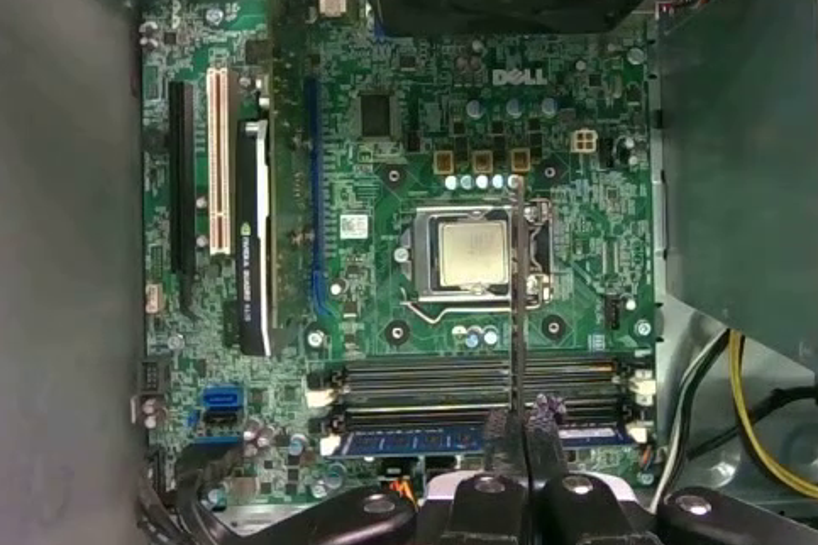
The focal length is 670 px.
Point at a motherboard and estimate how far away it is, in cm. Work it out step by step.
Pixel: (342, 173)
Edge pixels: (145, 229), (653, 241)
Apparent size = √((653 − 145)² + (241 − 229)²) = 508 px
Real size ≈ 24.4 cm
Depth = focal length × real size ÷ apparent size = 670 × 24.4 ÷ 508 = 32.2 cm
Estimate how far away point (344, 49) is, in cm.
32.4
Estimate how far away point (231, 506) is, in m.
0.32
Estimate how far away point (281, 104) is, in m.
0.26
